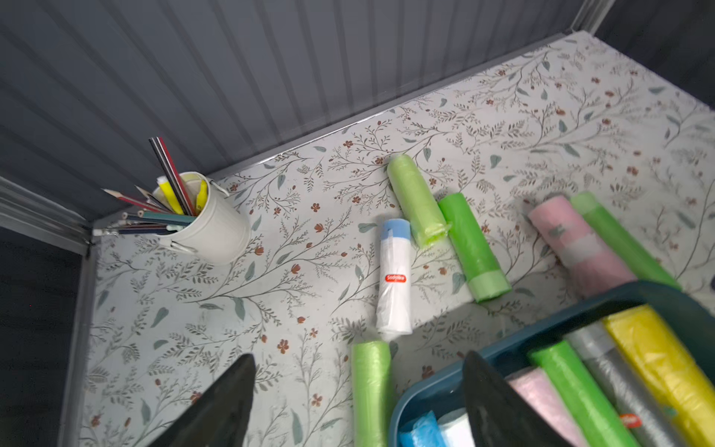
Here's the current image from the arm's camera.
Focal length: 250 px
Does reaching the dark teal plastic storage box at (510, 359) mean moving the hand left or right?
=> For the dark teal plastic storage box, it's right.
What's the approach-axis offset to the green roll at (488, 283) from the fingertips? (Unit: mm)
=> Approximately 191 millimeters.
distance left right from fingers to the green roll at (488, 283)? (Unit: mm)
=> Best guess: 167 millimeters to the right.
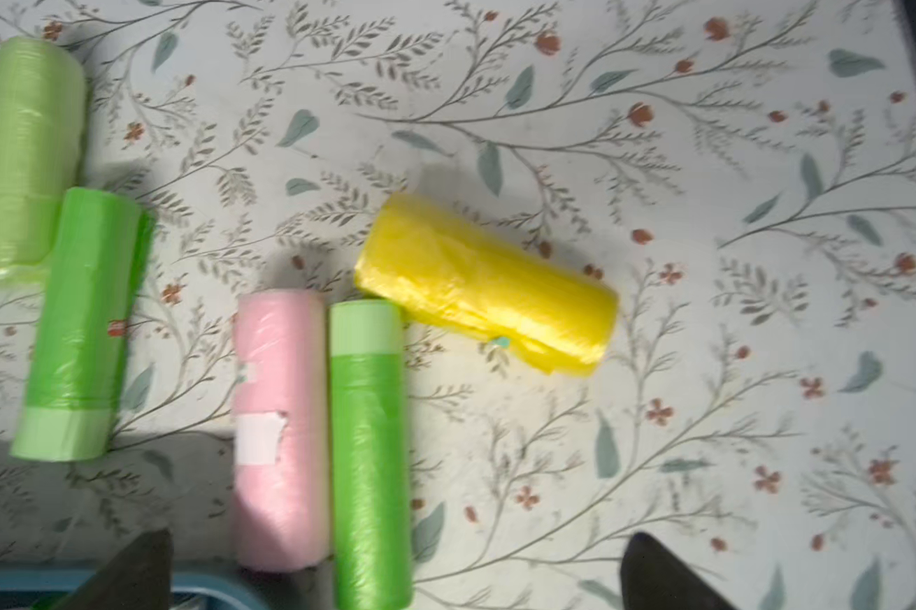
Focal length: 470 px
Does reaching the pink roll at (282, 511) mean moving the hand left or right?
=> For the pink roll at (282, 511), it's left.
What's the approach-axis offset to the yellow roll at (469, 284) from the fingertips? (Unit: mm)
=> Approximately 158 millimeters.
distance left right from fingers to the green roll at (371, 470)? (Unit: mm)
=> Best guess: 16 millimeters to the left.
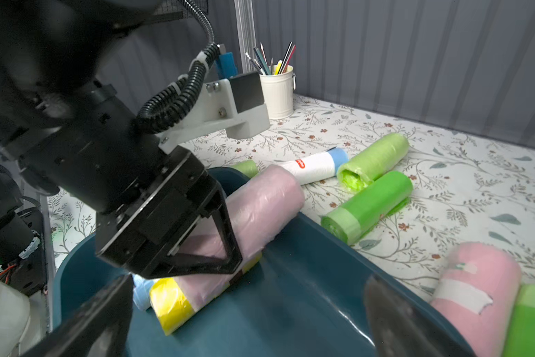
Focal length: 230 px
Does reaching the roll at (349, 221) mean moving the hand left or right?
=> For the roll at (349, 221), it's right.
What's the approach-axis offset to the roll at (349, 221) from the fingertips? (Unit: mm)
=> Approximately 171 millimeters.
